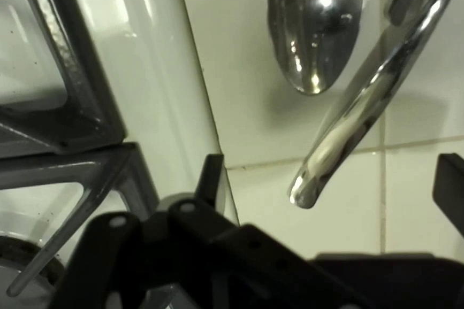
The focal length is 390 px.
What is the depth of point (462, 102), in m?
0.183
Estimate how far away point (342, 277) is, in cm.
8.3
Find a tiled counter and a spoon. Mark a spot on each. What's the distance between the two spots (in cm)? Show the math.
Tiled counter: at (261, 138), depth ≈ 19.4 cm
Spoon: at (315, 15), depth ≈ 13.9 cm
Offset in the image plane ≈ 5.0 cm
Depth offset = 19.4 - 13.9 = 5.5 cm
Total distance = √(offset in the image plane² + depth offset²) = √(5.0² + 5.5²) = 7.4 cm
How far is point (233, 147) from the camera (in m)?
0.197
